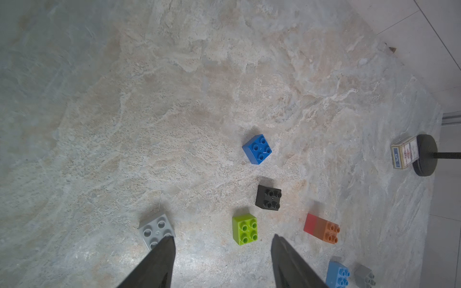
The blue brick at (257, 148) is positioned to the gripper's right.
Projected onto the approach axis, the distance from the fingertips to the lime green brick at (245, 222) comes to 4in.
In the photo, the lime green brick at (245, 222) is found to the right of the gripper.
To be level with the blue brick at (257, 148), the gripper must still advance 6in.
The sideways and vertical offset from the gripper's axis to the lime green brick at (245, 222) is 1in to the right and 4in down.
